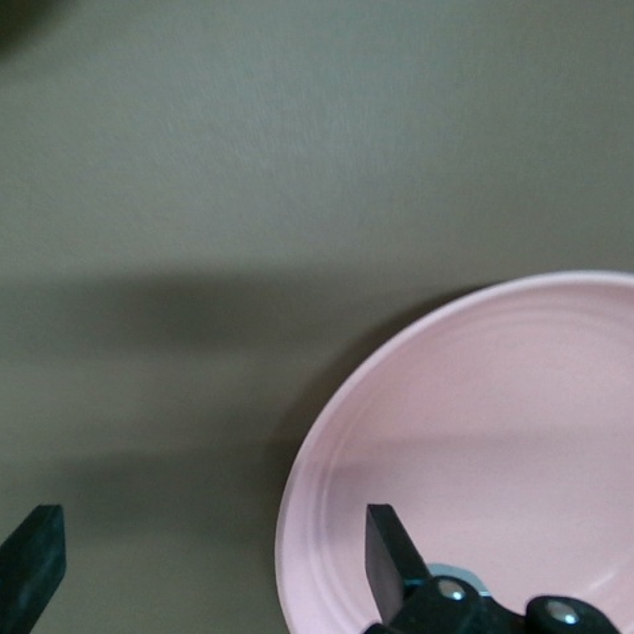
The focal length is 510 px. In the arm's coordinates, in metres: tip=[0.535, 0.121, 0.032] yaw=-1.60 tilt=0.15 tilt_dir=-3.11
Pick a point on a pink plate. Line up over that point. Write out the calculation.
Pink plate: at (507, 451)
Going straight down, the gripper lands at: (221, 461)
Offset right in the picture ≈ 0.112 m
Offset up in the picture ≈ 0.000 m
Picture right, in the arm's axes = (cos(yaw), sin(yaw)) = (cos(-1.60), sin(-1.60)) = (-0.029, -1.000)
Picture up, in the arm's axes = (-sin(yaw), cos(yaw)) = (1.000, -0.029)
Move = offset right * picture right + offset up * picture up = 0.112 * (-0.029, -1.000) + 0.000 * (1.000, -0.029) = (-0.003, -0.112) m
Goal = tip + move = (0.535, 0.121) + (-0.003, -0.112) = (0.532, 0.009) m
Distance to move = sqrt((-0.003)^2 + (-0.112)^2) = 0.112 m
Lined up before moving (within 0.02 m)? 0.112 >= 0.02, so no
